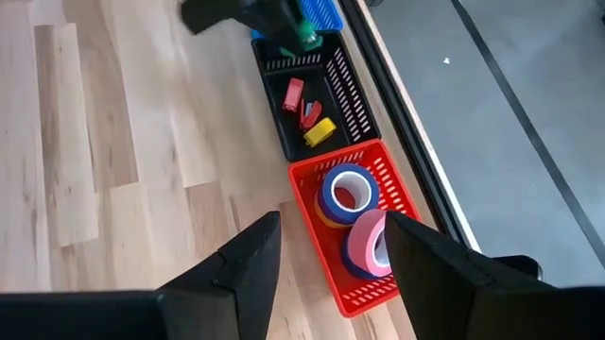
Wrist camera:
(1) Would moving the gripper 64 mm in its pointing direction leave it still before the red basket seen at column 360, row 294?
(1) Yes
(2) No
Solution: (1) Yes
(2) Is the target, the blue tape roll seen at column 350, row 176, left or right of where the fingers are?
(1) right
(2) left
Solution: (1) right
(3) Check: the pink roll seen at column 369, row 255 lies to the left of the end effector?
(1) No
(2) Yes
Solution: (1) No
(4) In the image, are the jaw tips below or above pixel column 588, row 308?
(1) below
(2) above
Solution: (2) above
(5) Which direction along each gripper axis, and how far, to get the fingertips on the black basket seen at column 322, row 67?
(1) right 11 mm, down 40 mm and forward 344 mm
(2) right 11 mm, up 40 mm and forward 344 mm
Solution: (2) right 11 mm, up 40 mm and forward 344 mm
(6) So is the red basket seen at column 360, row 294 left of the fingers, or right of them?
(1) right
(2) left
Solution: (1) right
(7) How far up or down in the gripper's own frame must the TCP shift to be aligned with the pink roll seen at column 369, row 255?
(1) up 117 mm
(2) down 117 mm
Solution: (2) down 117 mm
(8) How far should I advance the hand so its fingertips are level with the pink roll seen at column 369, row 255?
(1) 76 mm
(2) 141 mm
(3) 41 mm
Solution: (2) 141 mm
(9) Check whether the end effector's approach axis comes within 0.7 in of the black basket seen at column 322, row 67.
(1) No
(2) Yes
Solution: (1) No
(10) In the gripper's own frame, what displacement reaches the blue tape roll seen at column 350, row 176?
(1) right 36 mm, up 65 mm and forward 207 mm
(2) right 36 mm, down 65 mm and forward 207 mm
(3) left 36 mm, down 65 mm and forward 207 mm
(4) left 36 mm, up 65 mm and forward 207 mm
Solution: (2) right 36 mm, down 65 mm and forward 207 mm
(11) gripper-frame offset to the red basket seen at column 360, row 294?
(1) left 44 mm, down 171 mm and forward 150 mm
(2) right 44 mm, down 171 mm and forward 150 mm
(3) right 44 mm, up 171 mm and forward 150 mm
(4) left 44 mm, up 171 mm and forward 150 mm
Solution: (2) right 44 mm, down 171 mm and forward 150 mm
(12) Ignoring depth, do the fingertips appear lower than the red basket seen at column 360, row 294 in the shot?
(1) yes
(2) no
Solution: (2) no
